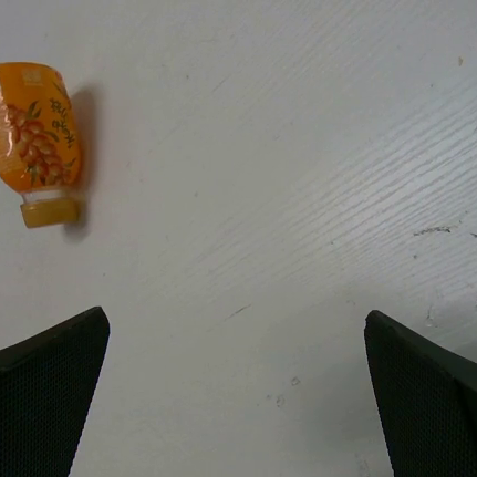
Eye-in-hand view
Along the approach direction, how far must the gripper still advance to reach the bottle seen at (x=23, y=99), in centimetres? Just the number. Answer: 20.7
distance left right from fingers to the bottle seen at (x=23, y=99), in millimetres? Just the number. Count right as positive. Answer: -159
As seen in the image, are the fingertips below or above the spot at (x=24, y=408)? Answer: above
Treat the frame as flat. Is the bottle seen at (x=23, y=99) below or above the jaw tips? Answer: above
